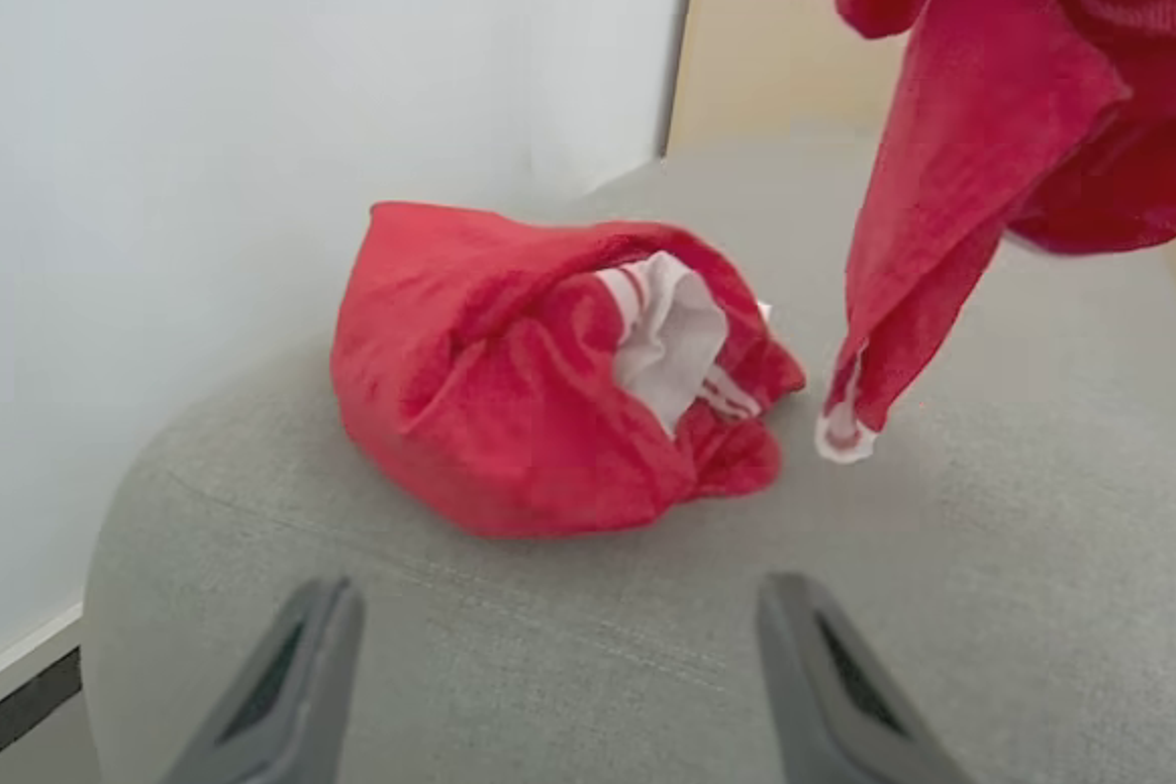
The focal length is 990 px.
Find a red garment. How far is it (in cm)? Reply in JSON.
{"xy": [492, 415], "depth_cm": 36.9}
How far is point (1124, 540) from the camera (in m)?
0.413
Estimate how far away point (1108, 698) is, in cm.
35.1
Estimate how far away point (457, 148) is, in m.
1.043
